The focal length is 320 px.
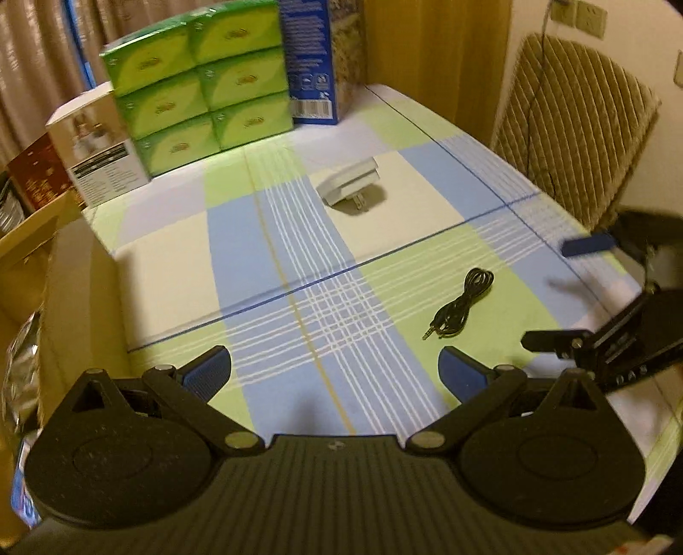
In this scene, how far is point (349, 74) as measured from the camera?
52.9 centimetres

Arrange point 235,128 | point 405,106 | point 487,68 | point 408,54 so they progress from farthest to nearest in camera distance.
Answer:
1. point 487,68
2. point 408,54
3. point 405,106
4. point 235,128

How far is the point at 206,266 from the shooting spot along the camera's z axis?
0.338 metres

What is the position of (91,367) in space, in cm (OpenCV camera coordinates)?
(-18.9, 7.4, 18.6)

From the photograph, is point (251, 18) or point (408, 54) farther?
point (408, 54)

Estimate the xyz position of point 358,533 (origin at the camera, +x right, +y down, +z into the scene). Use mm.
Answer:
(4, 41, 38)

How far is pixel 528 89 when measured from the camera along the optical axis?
2.121 feet

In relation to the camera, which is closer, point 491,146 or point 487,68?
point 487,68

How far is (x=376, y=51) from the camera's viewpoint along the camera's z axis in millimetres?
584

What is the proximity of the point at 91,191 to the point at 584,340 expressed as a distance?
0.651 metres

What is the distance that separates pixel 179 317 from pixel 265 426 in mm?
147

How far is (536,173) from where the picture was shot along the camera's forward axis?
2.434 ft

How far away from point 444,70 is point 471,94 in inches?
5.99

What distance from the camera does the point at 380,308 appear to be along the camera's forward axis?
0.292 m

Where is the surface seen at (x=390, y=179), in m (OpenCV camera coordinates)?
(0.074, -0.125, 0.413)

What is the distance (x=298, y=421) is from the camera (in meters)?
0.231

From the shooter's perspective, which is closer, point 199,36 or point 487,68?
point 199,36

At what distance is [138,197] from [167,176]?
0.202 feet

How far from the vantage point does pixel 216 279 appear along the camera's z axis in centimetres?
32.5

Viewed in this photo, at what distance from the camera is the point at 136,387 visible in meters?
0.082

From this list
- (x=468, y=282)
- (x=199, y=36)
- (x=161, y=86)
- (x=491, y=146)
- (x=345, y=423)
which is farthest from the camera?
(x=491, y=146)

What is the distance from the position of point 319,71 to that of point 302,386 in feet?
1.515

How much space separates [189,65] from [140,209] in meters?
0.230
